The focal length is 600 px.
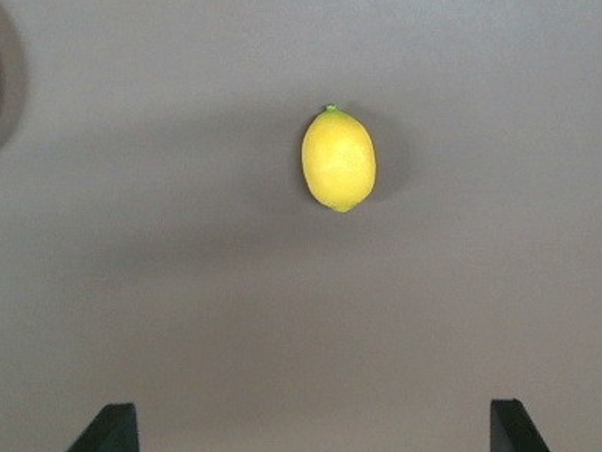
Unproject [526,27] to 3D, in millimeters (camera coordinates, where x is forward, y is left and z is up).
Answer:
(504, -200, 176)

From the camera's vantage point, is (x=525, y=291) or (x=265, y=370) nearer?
(x=525, y=291)

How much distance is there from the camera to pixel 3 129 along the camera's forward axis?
0.58 metres

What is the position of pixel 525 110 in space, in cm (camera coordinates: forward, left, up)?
(52.8, -20.6, 10.6)

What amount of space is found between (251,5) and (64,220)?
0.28m

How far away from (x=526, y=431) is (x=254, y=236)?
1.551ft

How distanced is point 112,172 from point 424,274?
31.7 centimetres

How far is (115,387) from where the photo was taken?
660mm

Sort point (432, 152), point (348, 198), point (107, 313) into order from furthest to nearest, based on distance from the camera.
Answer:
point (107, 313) > point (432, 152) > point (348, 198)

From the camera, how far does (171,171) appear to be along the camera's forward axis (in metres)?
0.58

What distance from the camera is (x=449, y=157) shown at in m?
0.55

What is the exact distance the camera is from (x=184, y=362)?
25.33 inches

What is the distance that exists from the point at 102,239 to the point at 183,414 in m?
0.21

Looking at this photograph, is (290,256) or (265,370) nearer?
(290,256)

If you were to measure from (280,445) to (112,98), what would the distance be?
401 mm

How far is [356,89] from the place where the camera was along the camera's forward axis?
53.6 cm

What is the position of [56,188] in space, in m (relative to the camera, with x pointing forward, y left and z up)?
(0.593, 0.233, 0.037)

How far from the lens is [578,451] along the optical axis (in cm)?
64.0

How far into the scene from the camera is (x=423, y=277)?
1.936ft

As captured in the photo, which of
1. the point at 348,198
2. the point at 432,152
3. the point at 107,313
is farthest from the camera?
the point at 107,313

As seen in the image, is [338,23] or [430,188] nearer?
[338,23]

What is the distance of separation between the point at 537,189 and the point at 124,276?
0.41m

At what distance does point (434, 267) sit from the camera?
0.58 m
